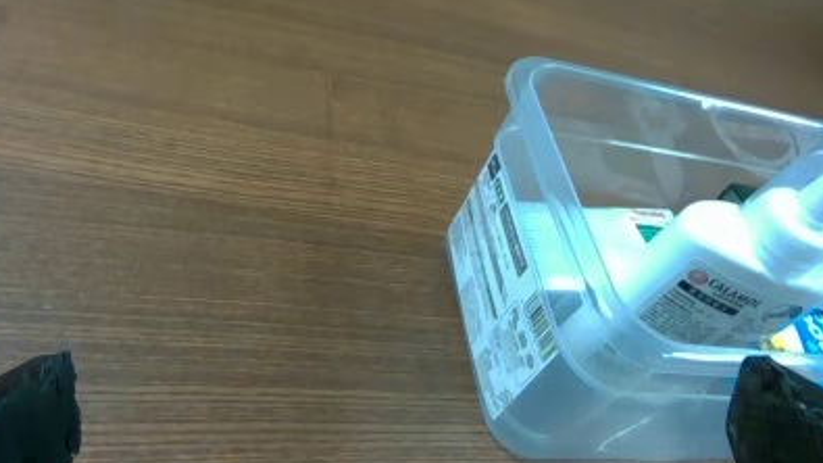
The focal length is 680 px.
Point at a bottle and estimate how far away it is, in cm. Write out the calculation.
Position in the image: (732, 274)
Opposite edges: (746, 201), (804, 309)
Size in the image = √((804 − 746)² + (309 − 201)²) = 123 px
Physical size ≈ 4.2 cm
Distance from the camera = focal length × physical size / size in the image = 680 × 4.2 / 123 = 23.2 cm
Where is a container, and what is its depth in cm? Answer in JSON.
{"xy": [611, 140], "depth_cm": 30.3}
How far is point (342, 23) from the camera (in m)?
0.422
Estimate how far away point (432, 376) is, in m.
0.270
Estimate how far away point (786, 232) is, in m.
0.217
